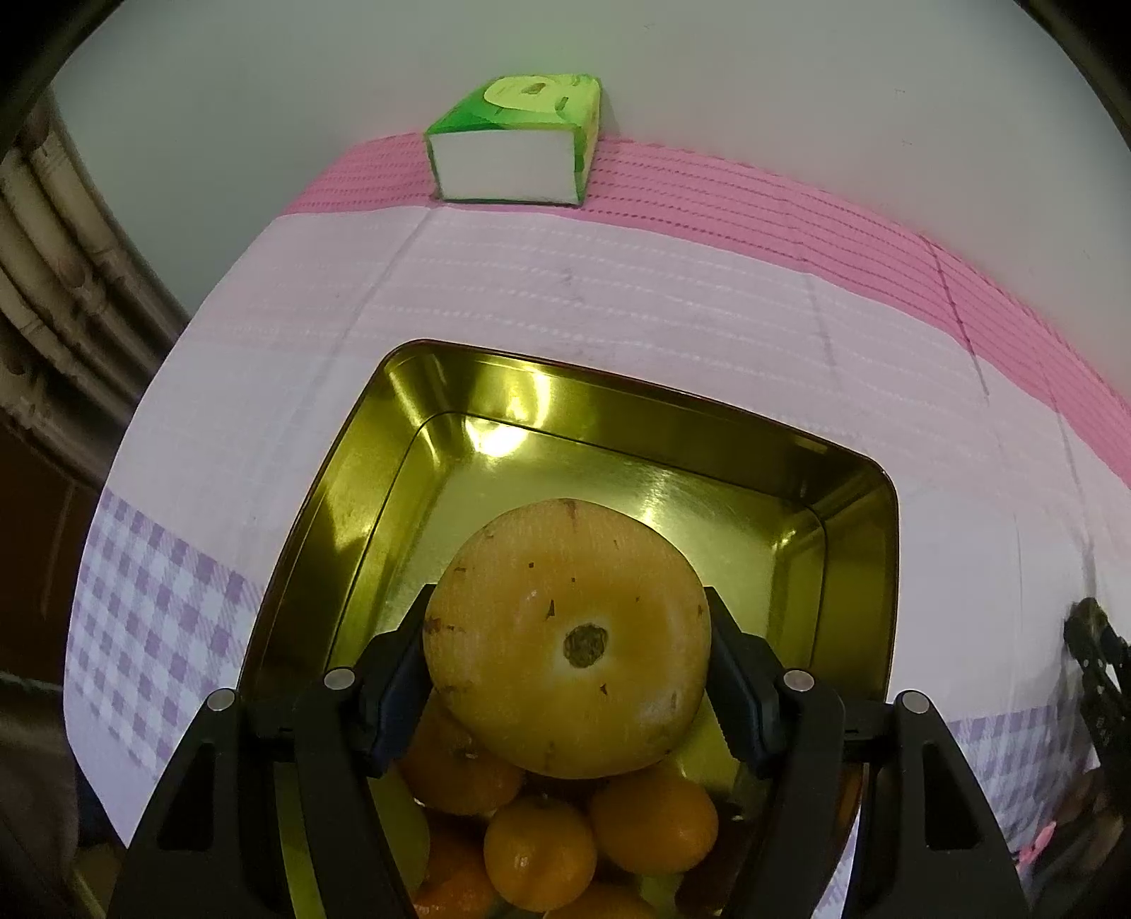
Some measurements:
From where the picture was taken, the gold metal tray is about 156 millimeters away.
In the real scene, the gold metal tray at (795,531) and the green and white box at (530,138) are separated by 248 millimeters, point to point.
